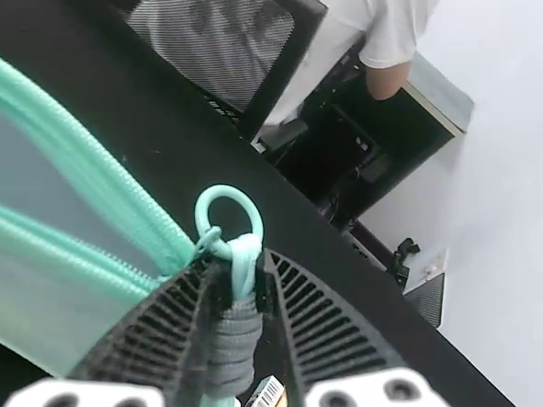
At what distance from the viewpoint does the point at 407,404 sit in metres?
0.072

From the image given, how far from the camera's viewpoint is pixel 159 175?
42.3 centimetres

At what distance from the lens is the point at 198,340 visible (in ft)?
0.304

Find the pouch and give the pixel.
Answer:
(40,281)

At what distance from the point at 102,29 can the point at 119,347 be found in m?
0.541

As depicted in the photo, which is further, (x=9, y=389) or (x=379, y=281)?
(x=379, y=281)

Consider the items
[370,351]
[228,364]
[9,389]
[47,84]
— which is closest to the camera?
[370,351]

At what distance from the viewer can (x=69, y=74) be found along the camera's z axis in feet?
1.457

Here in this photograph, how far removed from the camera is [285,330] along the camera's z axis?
0.090 m

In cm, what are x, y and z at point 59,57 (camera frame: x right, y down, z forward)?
(-23.0, -15.9, 45.2)

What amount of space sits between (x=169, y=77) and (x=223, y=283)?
1.584 ft

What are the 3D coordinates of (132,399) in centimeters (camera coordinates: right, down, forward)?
(-2.3, 3.3, 7.1)

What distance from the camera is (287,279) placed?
106 millimetres

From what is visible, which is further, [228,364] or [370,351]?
[228,364]

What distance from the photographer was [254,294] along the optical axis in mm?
120

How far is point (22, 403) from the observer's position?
6.8 centimetres
